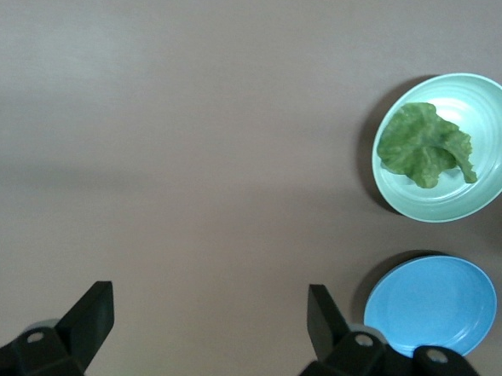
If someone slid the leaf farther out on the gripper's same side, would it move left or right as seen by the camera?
right
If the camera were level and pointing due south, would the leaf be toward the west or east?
west
